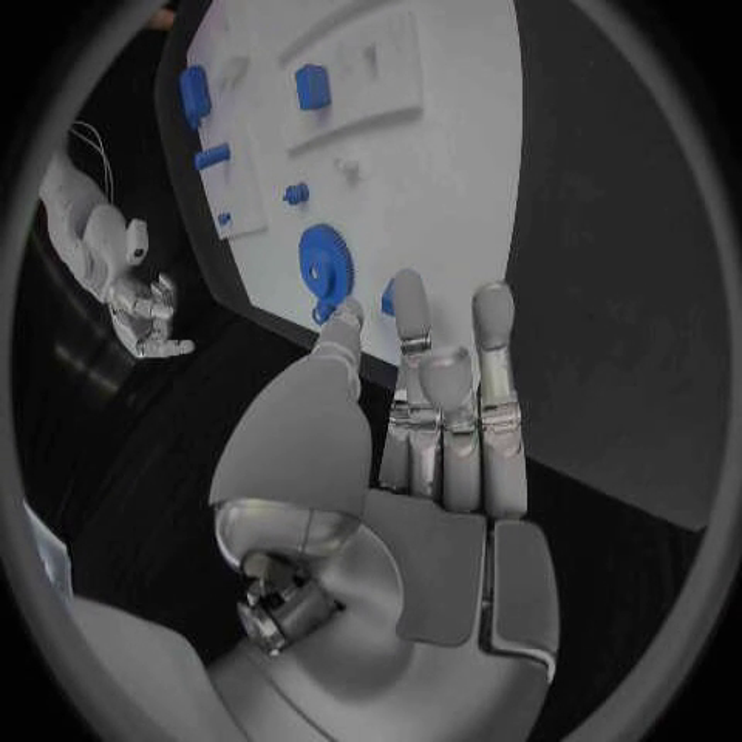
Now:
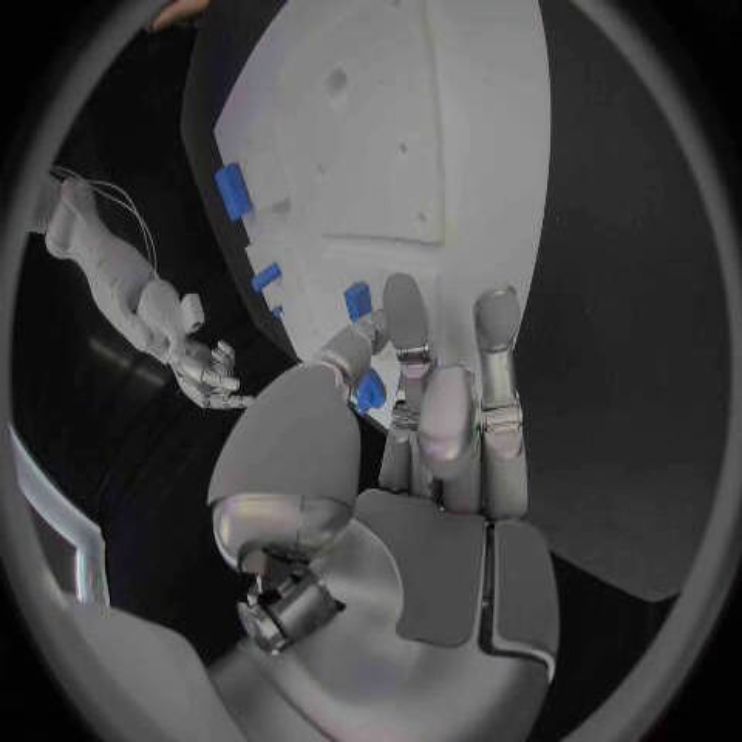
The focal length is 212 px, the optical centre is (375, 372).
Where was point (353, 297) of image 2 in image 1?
[303, 81]
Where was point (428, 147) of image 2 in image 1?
out of view
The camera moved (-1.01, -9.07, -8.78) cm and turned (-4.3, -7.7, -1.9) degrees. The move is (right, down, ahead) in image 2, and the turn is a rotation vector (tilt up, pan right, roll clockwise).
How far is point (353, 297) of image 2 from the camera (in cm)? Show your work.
Match in image 1: (303, 81)
Lens distortion: too large to triangulate
Estimated depth ~ 15.1 cm
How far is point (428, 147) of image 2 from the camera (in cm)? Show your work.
Match in image 1: out of view, so can't triangulate
Estimated depth ~ 8.4 cm
